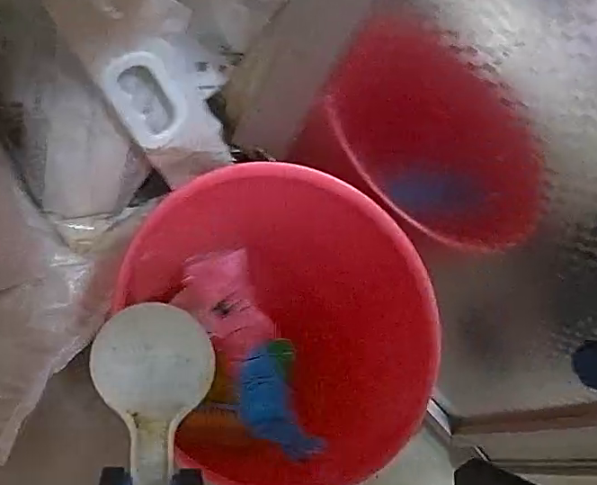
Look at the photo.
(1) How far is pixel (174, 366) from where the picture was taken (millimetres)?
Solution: 123 mm.
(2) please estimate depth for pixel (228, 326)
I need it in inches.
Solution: 18.7 in.
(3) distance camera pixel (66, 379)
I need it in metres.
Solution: 0.498 m.
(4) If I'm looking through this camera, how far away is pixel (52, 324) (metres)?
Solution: 0.373 m.
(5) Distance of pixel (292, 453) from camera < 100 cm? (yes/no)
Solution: Yes.
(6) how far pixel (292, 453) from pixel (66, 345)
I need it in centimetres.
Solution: 19.0 cm.
